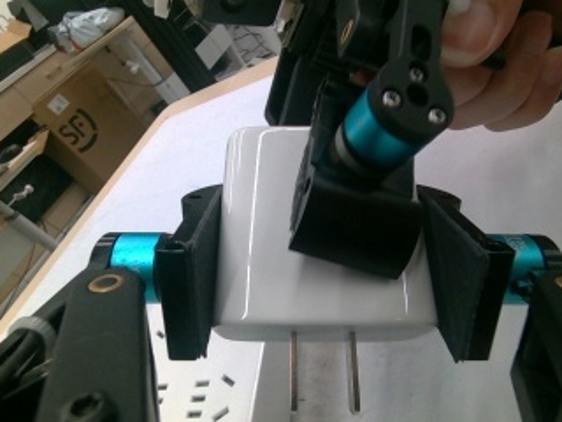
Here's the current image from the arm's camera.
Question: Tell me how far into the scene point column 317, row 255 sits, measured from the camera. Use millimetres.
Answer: 86 millimetres

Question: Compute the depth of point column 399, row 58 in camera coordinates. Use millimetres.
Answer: 88 millimetres

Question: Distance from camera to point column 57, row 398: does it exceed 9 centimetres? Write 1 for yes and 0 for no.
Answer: 0

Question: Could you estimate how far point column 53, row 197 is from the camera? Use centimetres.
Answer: 307.1 centimetres

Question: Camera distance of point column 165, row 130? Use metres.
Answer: 0.586 metres

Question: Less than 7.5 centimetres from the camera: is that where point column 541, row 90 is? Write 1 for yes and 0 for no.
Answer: 0

